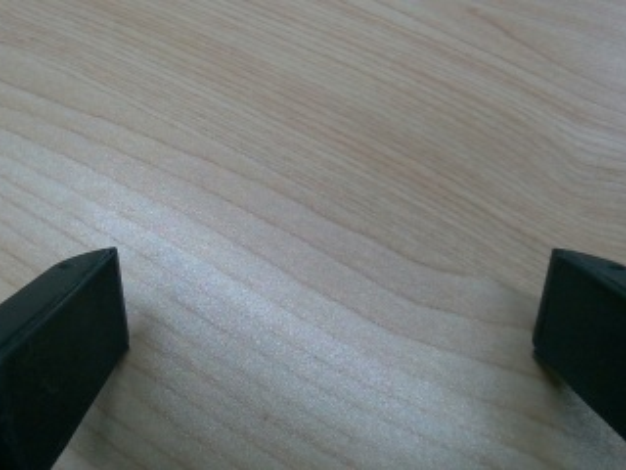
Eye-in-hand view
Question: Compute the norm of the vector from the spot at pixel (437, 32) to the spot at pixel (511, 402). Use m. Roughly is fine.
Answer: Best guess: 0.12 m.

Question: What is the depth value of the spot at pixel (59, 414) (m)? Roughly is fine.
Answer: 0.06 m or so.

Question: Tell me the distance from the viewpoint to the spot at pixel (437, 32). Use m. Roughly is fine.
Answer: 0.15 m.

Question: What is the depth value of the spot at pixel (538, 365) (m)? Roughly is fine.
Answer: I'd say 0.10 m.

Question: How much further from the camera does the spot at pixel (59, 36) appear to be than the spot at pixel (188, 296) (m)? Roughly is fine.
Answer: About 0.04 m.

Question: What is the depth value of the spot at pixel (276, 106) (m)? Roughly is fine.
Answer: Roughly 0.13 m.

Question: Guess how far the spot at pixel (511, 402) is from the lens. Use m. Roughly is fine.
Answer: The spot at pixel (511, 402) sits about 0.10 m away.

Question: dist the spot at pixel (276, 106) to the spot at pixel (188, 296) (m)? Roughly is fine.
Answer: Close to 0.06 m.

